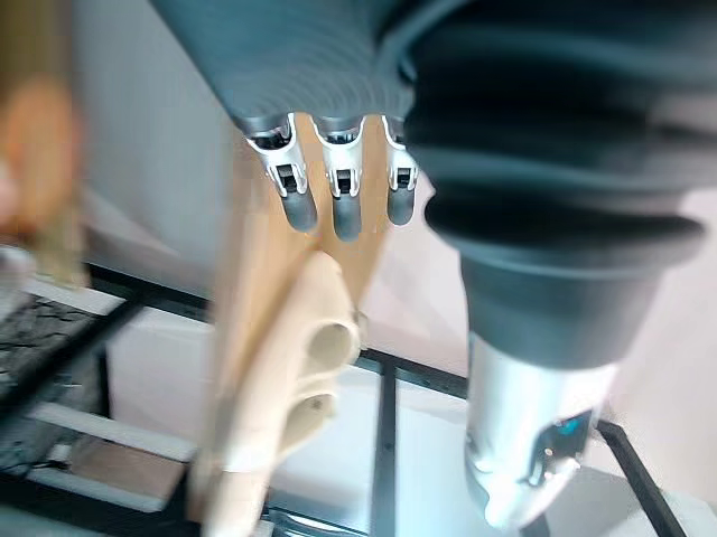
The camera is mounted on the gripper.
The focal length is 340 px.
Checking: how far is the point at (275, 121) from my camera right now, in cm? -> ~8.8cm.
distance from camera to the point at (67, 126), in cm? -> ~31.5cm.
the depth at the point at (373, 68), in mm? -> ~60mm.
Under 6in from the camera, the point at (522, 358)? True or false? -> True.
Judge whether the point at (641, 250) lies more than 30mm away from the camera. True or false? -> True.
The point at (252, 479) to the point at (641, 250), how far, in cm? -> ~21.7cm.
